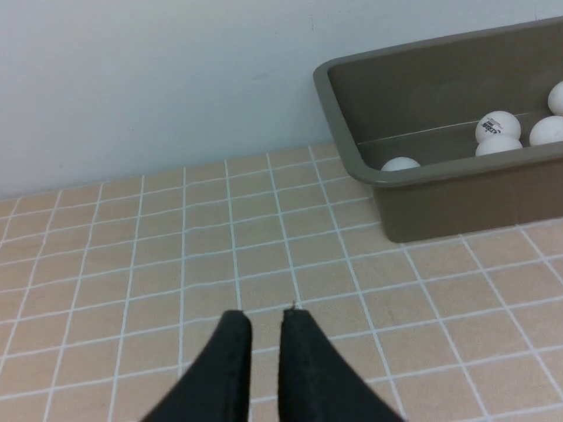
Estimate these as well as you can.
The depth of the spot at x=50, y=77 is 53.2cm.
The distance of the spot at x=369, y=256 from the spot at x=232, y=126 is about 22.9cm.
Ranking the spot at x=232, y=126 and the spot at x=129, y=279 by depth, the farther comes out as the spot at x=232, y=126.
